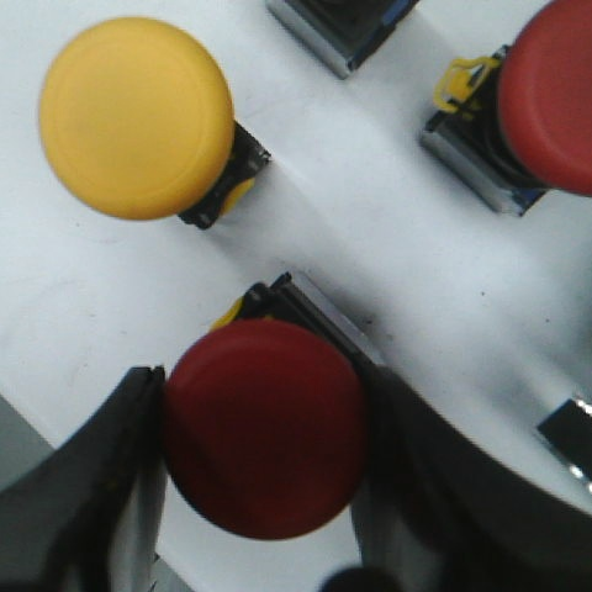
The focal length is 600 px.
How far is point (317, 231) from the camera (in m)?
0.189
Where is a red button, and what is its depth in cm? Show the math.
Position in the image: (264, 437)
Edges: (264, 321), (264, 538)
Apparent size = 538 - 321 = 217 px
True size ~ 3.8 cm
Depth = focal length * true size / apparent size = 600 * 3.8 / 217 = 10.5 cm
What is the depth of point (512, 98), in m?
0.110
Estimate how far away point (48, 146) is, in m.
0.118
